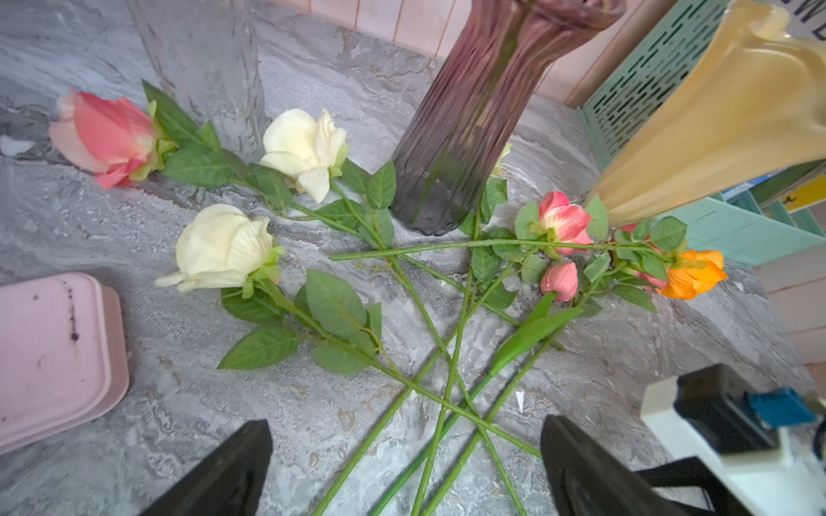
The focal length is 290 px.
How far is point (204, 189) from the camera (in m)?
0.272
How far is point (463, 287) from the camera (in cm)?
30.7
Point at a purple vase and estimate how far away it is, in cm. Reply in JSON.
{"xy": [517, 35], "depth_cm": 16.0}
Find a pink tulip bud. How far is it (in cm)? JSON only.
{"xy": [560, 280], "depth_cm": 31.6}
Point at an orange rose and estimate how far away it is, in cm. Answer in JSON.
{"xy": [692, 280], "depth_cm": 36.4}
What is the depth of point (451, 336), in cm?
28.0
